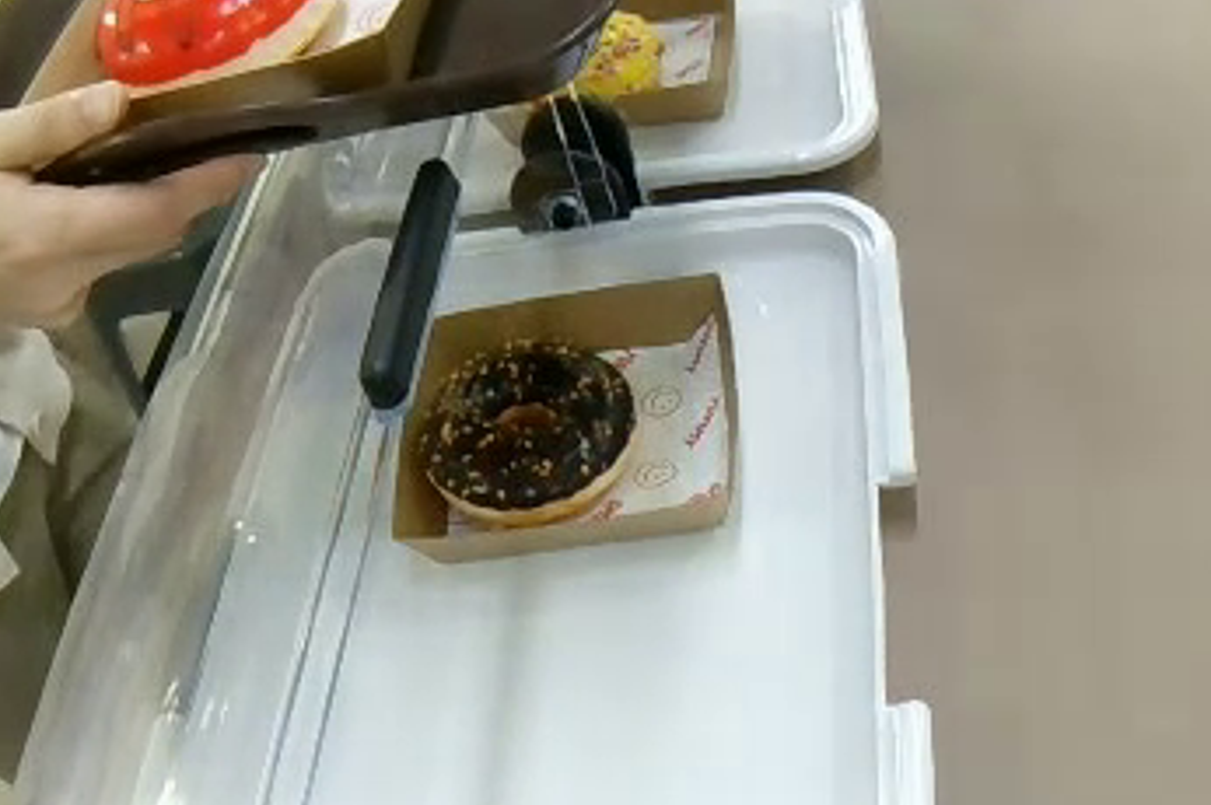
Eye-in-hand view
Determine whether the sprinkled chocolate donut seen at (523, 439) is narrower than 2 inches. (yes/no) No
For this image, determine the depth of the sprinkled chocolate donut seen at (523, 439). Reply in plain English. Its depth is about 20.9 inches.
